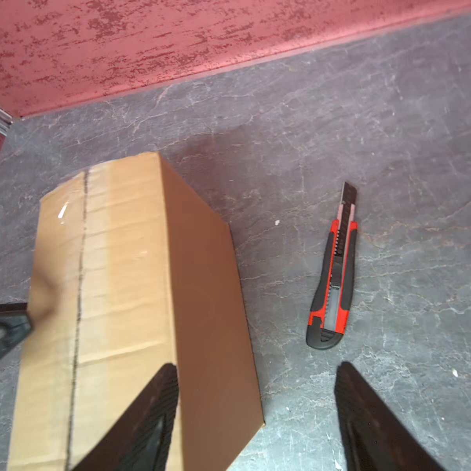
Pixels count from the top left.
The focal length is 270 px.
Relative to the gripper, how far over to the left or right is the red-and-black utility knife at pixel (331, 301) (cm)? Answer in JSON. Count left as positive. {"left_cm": -8.9}
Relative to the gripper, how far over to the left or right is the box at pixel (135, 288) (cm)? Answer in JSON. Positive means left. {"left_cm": 8.1}
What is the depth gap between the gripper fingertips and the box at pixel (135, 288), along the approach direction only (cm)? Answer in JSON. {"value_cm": 9.0}
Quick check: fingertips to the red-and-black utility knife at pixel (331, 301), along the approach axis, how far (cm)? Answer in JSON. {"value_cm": 16.2}
